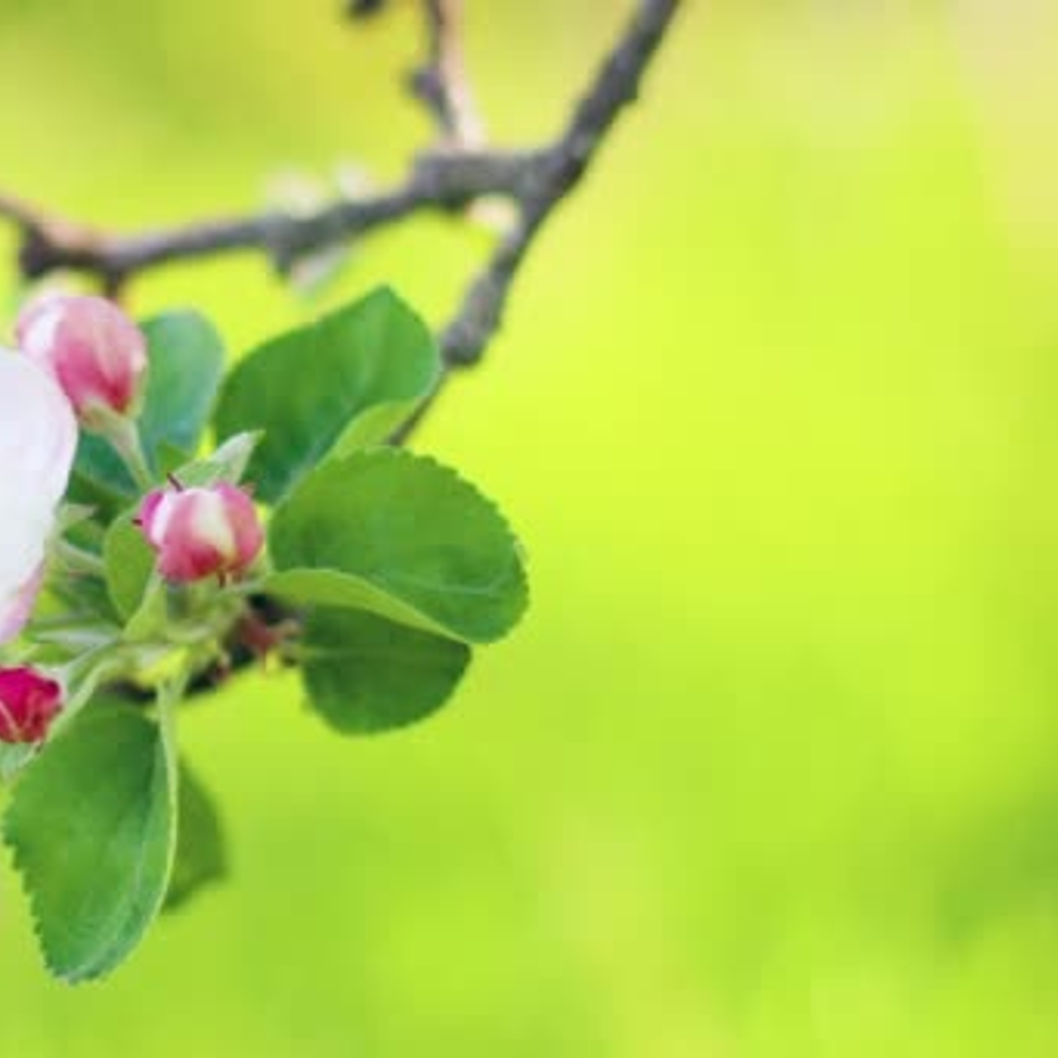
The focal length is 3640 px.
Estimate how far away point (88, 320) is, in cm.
40.9
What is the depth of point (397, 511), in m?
0.41
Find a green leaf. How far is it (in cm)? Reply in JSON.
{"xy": [94, 839], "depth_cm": 41.0}
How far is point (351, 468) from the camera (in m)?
0.40
